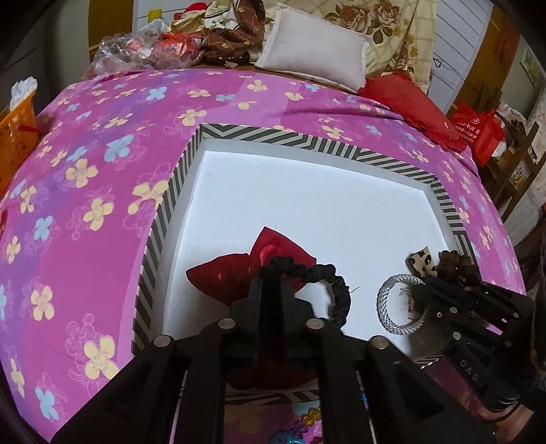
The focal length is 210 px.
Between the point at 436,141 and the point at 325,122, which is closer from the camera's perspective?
the point at 325,122

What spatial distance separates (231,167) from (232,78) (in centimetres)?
32.9

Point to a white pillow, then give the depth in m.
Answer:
[314,51], 0.526 m

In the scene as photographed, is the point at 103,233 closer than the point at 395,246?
Yes

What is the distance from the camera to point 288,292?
0.322ft

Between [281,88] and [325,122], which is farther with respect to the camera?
[281,88]

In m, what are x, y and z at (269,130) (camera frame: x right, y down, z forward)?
(-0.004, -0.101, 0.199)

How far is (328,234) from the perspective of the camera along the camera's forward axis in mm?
183

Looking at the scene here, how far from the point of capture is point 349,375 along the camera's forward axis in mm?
49

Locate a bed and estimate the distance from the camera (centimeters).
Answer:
[102, 178], 17.2 centimeters

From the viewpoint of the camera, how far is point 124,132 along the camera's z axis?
8.73 inches

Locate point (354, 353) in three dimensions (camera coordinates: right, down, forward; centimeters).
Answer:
(3.0, 4.6, 6.4)

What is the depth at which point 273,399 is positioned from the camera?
82mm

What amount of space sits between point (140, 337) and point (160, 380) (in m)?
0.057

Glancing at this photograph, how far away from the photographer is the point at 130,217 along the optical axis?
0.157m

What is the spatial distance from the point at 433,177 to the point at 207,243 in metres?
0.313

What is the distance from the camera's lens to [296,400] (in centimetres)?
8.0

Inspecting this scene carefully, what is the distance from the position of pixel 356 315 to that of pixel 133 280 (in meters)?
0.174

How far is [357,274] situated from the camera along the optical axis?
0.167 meters

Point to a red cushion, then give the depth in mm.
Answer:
(416, 106), 463 mm
